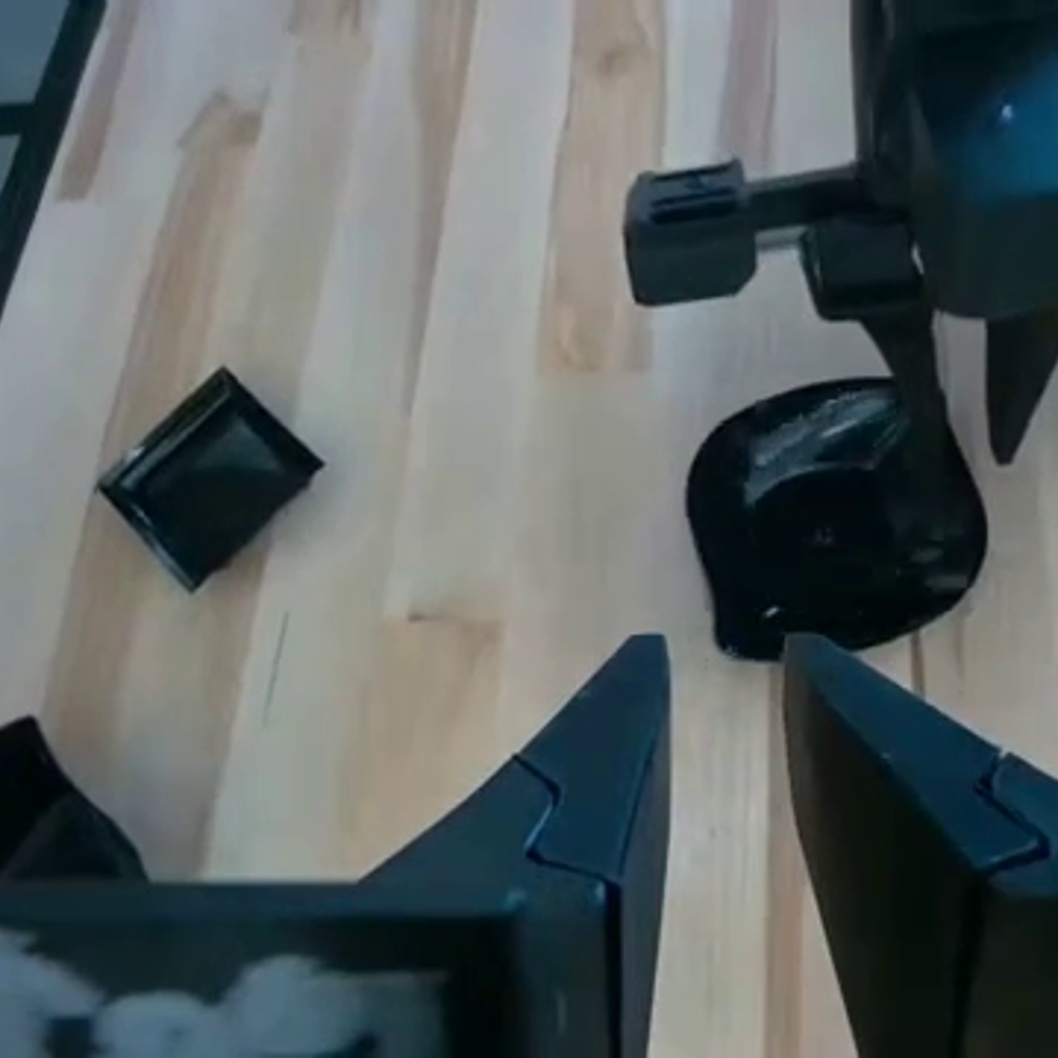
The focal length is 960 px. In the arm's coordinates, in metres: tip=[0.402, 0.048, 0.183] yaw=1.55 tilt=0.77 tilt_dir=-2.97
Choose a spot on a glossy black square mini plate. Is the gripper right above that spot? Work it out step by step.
Glossy black square mini plate: at (213, 471)
Where the gripper would land: (812, 830)
Offset right in the image ~ -0.204 m
Offset up in the image ~ 0.123 m
Image right, in the arm's axes = (cos(yaw), sin(yaw)) = (cos(1.55), sin(1.55)) = (0.021, 1.000)
Image up, in the arm's axes = (-sin(yaw), cos(yaw)) = (-1.000, 0.021)
Move = offset right * image right + offset up * image up = -0.204 * (0.021, 1.000) + 0.123 * (-1.000, 0.021) = (-0.127, -0.201) m
Goal = tip + move = (0.402, 0.048) + (-0.127, -0.201) = (0.275, -0.153) m
Distance to move = sqrt((-0.127)**2 + (-0.201)**2) = 0.238 m
Lined up (within 0.02 m)? 0.238 >= 0.02, so no
